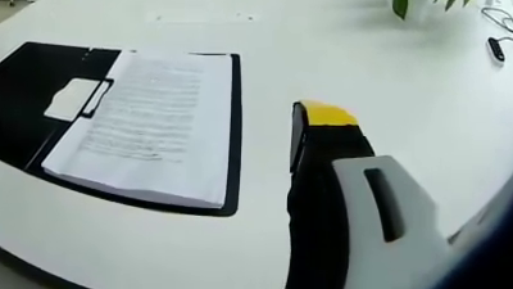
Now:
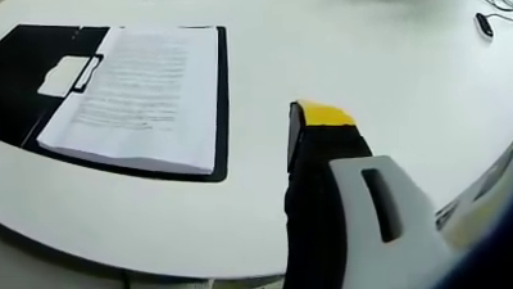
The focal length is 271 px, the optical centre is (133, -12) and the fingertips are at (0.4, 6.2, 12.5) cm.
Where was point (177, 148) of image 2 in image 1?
[187, 181]
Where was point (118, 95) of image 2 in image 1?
[128, 123]
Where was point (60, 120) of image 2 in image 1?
[67, 146]
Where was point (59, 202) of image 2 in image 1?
[62, 229]
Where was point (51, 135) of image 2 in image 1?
[57, 161]
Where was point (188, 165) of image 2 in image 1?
[198, 199]
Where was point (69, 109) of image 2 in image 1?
[77, 136]
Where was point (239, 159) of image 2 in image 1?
[249, 193]
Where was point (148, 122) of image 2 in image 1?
[158, 153]
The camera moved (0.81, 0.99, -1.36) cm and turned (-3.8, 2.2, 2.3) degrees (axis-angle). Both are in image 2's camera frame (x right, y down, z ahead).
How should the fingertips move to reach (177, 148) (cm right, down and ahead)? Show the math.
Same point in image 1: (187, 181)
Lens distortion: too large to triangulate
Estimated depth ≈ 26.0 cm
Right of the camera ≈ 4.9 cm
Down from the camera ≈ 17.7 cm
Offset = (right, down, depth) - fingertips = (4.9, 17.7, 26.0) - (0.4, 6.2, 12.5) = (4.5, 11.5, 13.5) cm
Would the fingertips close on that exact spot? no
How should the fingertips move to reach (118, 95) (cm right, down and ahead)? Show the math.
Same point in image 1: (128, 123)
Lens distortion: too large to triangulate
Estimated depth ≈ 36.0 cm
Right of the camera ≈ -2.1 cm
Down from the camera ≈ 15.1 cm
Offset = (right, down, depth) - fingertips = (-2.1, 15.1, 36.0) - (0.4, 6.2, 12.5) = (-2.5, 8.9, 23.5) cm
Would the fingertips close on that exact spot? no
